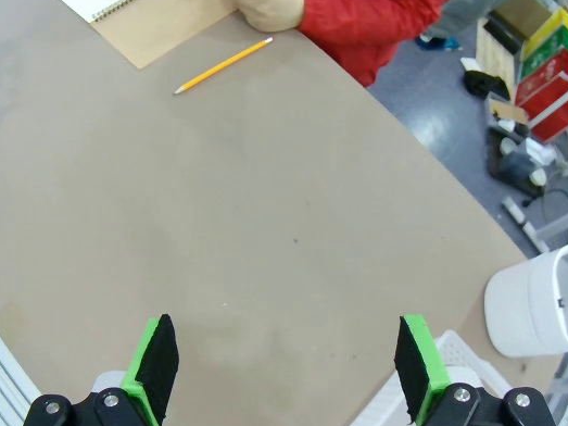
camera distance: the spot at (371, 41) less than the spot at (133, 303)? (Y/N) N
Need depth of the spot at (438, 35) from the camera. Roughly 182.7 cm from the viewpoint.
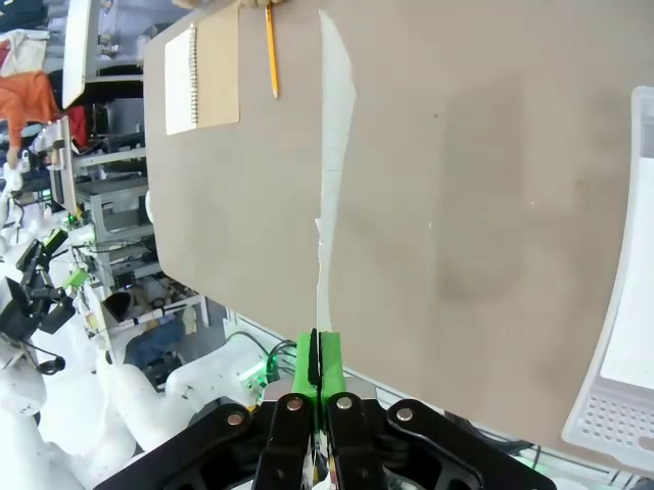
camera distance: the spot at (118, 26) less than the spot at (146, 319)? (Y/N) N
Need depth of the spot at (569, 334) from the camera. Roughly 30.1 cm from the viewpoint.
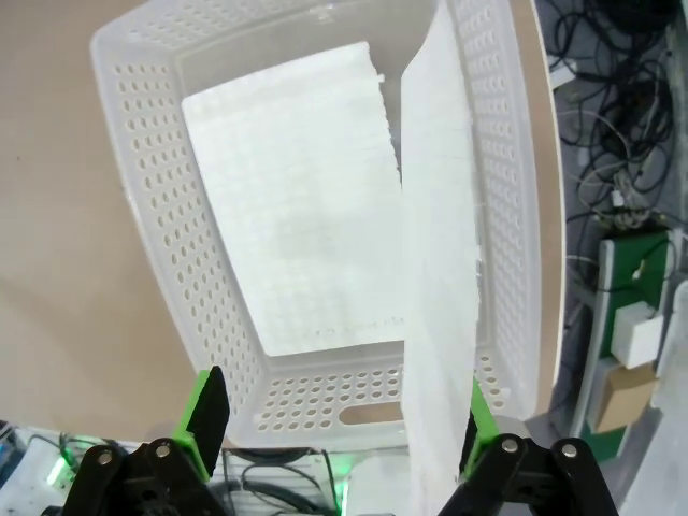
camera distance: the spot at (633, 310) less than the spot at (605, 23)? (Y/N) N
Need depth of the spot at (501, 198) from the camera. Roughly 21.6 cm from the viewpoint.
